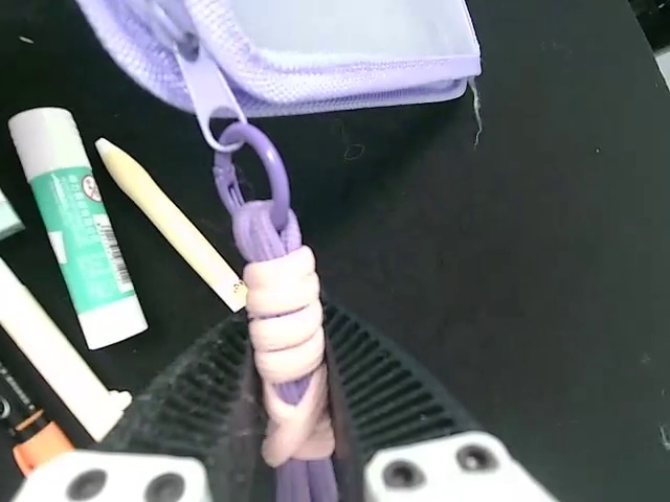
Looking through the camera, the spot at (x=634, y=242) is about 30.7 centimeters away.
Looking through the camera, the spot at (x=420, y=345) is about 22.9 centimeters away.
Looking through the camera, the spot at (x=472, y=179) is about 25.5 centimeters away.
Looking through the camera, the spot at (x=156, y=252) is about 18.3 centimeters away.
